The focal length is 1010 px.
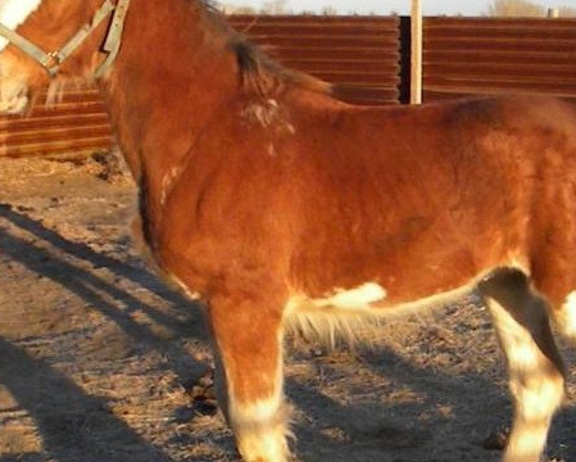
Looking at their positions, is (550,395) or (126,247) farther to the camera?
(126,247)

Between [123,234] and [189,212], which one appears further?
[123,234]

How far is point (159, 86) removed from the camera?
390 cm

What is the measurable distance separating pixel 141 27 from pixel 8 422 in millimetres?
2603

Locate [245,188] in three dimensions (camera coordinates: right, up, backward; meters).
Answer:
(-0.16, 0.16, -3.74)

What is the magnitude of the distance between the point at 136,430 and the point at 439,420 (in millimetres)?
1616

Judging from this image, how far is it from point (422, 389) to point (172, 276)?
2.49 meters

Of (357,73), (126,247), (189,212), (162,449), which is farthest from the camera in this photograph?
(357,73)

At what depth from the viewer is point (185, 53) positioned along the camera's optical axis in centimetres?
394

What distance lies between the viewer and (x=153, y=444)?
520 cm

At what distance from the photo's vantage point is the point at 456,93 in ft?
44.9

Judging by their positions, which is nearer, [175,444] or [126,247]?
[175,444]

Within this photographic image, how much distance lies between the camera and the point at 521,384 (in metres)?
4.32

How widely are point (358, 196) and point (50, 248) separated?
5965 millimetres

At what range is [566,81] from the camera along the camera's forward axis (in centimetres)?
1280

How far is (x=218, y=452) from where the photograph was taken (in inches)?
199

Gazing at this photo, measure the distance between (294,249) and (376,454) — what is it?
65.2 inches

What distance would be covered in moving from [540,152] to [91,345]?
387cm

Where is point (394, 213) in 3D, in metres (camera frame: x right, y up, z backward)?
(0.40, 0.07, -3.81)

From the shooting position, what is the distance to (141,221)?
3.92m

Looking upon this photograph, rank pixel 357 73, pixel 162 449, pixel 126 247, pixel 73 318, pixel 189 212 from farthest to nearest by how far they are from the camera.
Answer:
pixel 357 73
pixel 126 247
pixel 73 318
pixel 162 449
pixel 189 212

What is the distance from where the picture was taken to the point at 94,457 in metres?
5.08

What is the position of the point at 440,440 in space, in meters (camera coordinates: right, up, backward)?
(0.78, -1.08, -5.14)
